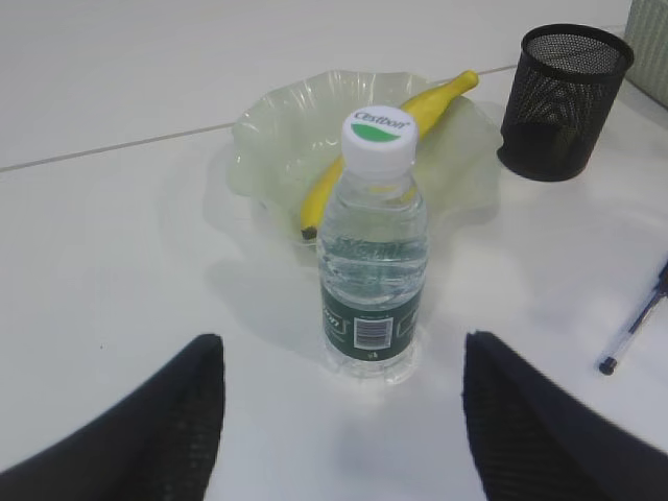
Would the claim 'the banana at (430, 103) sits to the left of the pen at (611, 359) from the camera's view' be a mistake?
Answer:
No.
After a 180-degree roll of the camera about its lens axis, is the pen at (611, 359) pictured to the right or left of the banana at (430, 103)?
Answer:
Left.
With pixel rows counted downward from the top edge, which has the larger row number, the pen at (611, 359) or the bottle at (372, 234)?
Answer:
The pen.
